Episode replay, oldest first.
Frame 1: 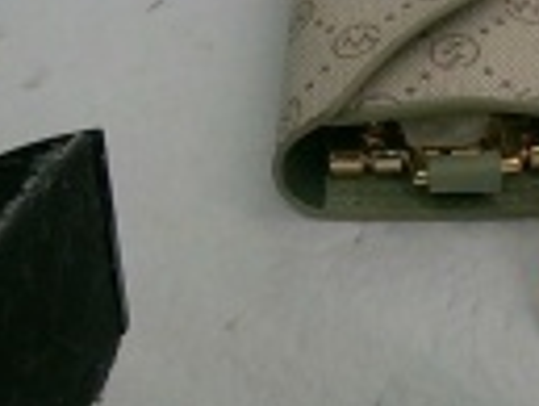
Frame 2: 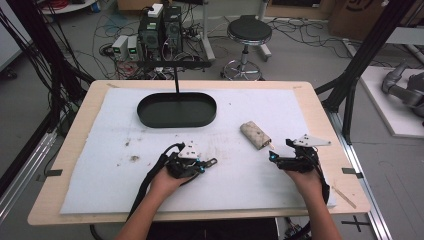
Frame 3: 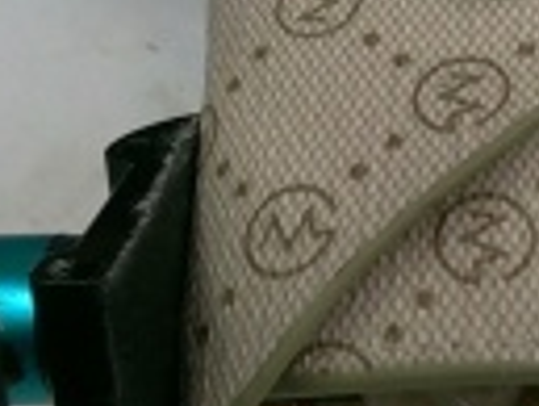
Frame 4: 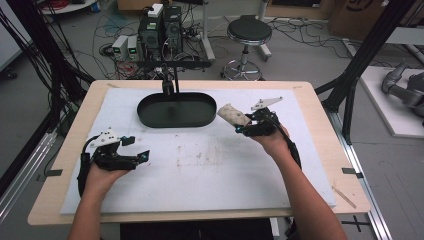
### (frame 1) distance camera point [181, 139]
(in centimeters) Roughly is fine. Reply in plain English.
That's 18 centimeters.

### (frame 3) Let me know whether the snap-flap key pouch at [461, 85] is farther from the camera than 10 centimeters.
no

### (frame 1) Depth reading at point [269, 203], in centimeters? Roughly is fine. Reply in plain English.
That's 17 centimeters.

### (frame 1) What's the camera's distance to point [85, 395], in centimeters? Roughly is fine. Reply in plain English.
The camera is 10 centimeters from point [85, 395].

